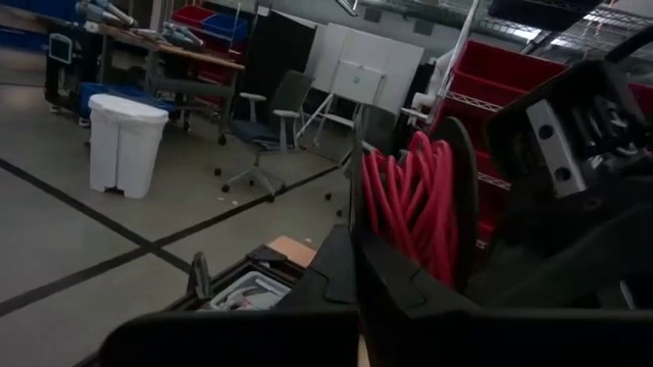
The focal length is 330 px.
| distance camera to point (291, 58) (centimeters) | 443 |
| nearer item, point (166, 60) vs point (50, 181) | point (50, 181) |
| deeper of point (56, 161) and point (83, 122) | point (83, 122) |
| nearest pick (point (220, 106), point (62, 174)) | point (62, 174) |
